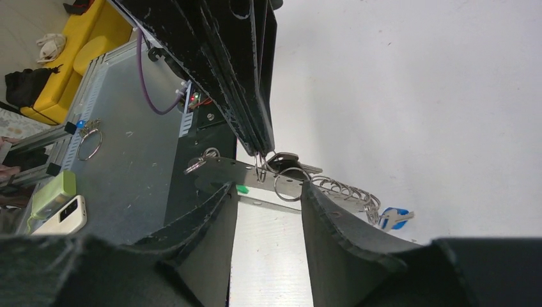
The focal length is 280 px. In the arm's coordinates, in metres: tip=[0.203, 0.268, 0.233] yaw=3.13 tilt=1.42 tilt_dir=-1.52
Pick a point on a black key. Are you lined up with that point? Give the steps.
Black key: at (284, 160)
Where the gripper would land if lowered straight down: (346, 256)
Error right in the picture ≈ 0.006 m, after correcting for the viewing angle (in raw pixels, the point is left of the landing spot)
Error up in the picture ≈ 0.022 m
Picture right, in the arm's axes = (cos(yaw), sin(yaw)) = (cos(3.13), sin(3.13)) = (-1.000, 0.012)
Picture up, in the arm's axes = (-sin(yaw), cos(yaw)) = (-0.012, -1.000)
Move = error right × picture right + error up × picture up = 0.006 × (-1.000, 0.012) + 0.022 × (-0.012, -1.000) = (-0.006, -0.022) m
New position = tip + move = (0.203, 0.268) + (-0.006, -0.022) = (0.197, 0.246) m
Distance to move = √((-0.006)² + (-0.022)²) = 0.023 m
Lined up (within 0.02 m)? 0.023 ≥ 0.02, so no
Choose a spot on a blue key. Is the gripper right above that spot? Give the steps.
Blue key: at (395, 217)
Where the gripper would land if lowered straight down: (346, 256)
Error right in the picture ≈ 0.063 m
Error up in the picture ≈ 0.036 m
Picture right, in the arm's axes = (cos(yaw), sin(yaw)) = (cos(3.13), sin(3.13)) = (-1.000, 0.012)
Picture up, in the arm's axes = (-sin(yaw), cos(yaw)) = (-0.012, -1.000)
Move = error right × picture right + error up × picture up = 0.063 × (-1.000, 0.012) + 0.036 × (-0.012, -1.000) = (-0.063, -0.035) m
New position = tip + move = (0.203, 0.268) + (-0.063, -0.035) = (0.140, 0.233) m
Distance to move = √((-0.063)² + (-0.035)²) = 0.072 m
Lined up (within 0.02 m)? 0.072 ≥ 0.02, so no
